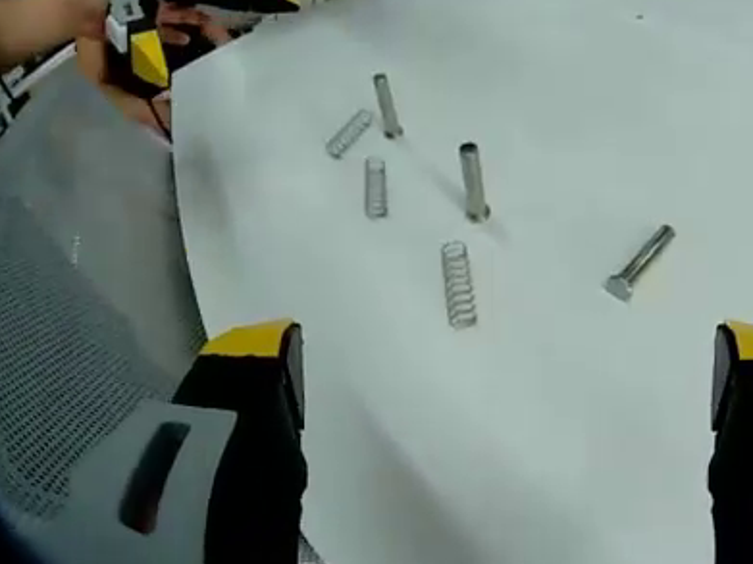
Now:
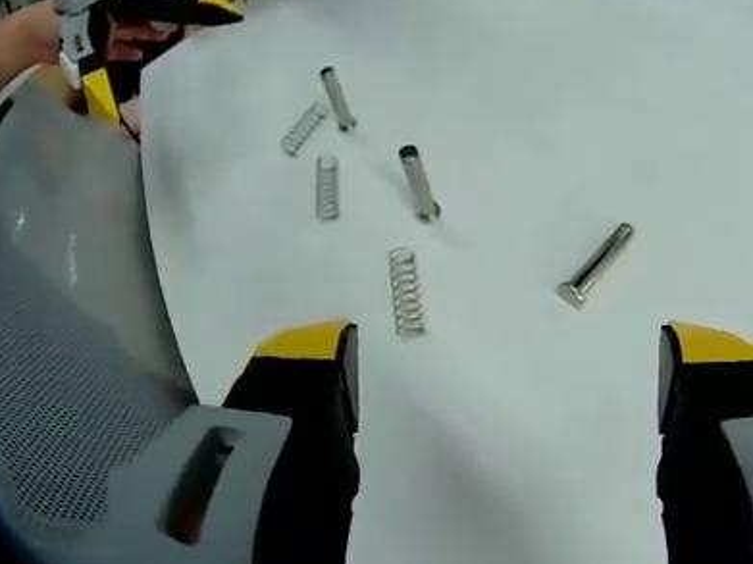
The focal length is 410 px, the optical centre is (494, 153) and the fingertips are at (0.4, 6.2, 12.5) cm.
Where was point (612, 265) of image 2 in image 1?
[655, 262]
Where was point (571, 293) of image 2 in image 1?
[620, 286]
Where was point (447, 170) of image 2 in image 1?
[494, 176]
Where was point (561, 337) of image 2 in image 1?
[609, 331]
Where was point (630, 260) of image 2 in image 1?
[673, 259]
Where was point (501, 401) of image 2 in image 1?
[553, 389]
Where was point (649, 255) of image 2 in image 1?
[690, 255]
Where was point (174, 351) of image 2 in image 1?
[194, 340]
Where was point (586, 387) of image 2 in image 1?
[636, 376]
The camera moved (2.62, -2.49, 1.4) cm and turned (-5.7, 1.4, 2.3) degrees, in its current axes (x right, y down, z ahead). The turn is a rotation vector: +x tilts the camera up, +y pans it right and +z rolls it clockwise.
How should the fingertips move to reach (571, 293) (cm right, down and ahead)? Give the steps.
In image 1: (620, 286)
Lens distortion: small
Without the rotation = (620, 286) rotated by (5.7, -1.4, -2.3) degrees = (610, 237)
Parallax in y = 237 − 293 = -56 px
Pixels from centre = 237 − 153 = 84 px
Depth = (focal length × move down − pixels from centre × move ahead) ÷ parallax = (410 × (-2.49) − 84 × 1.4) ÷ (-56) = (-1020.9 − 117.6) ÷ (-56) = -1138.5 ÷ (-56) = 20.3 cm
Right of the camera ≈ 4.0 cm
Down from the camera ≈ 7.4 cm
Offset = (right, down, depth) − fingertips = (4.0, 7.4, 20.3) − (0.4, 6.2, 12.5) = (3.6, 1.2, 7.8) cm
Would the fingertips close on that exact spot? no
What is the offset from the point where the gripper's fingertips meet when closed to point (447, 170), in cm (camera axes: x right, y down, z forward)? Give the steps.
In image 1: (494, 176)
Lens distortion: small
Without the rotation = (494, 176) rotated by (5.7, -1.4, -2.3) degrees = (484, 135)
Parallax in x = 484 − 447 = 37 px
Pixels from centre = 484 − 494 = -10 px
Depth = (focal length × move right − pixels from centre × move ahead) ÷ parallax = (410 × 2.62 − (-10) × 1.4) ÷ 37 = (1074.2 − (-14)) ÷ 37 = 1088.2 ÷ 37 = 29.4 cm
Right of the camera = (x − centre x) × depth ÷ focal length = (447 − 494) × 29.4 ÷ 410 = -3.4 cm
Down from the camera = (y − centre y) × depth ÷ focal length = (170 − 153) × 29.4 ÷ 410 = 1.2 cm
Offset = (right, down, depth) − fingertips = (-3.4, 1.2, 29.4) − (0.4, 6.2, 12.5) = (-3.8, -5.0, 16.9) cm
Would the fingertips close on that exact spot? no
